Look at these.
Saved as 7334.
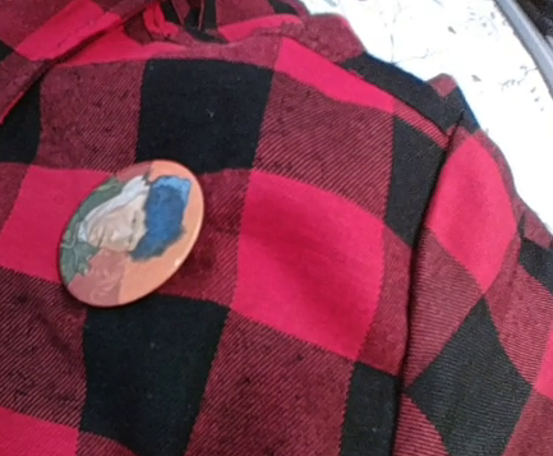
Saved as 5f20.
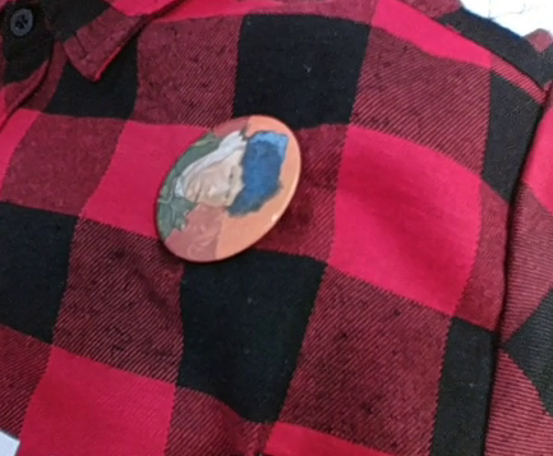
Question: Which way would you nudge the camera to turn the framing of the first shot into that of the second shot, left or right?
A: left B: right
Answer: A

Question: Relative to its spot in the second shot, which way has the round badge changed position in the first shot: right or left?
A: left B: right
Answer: A

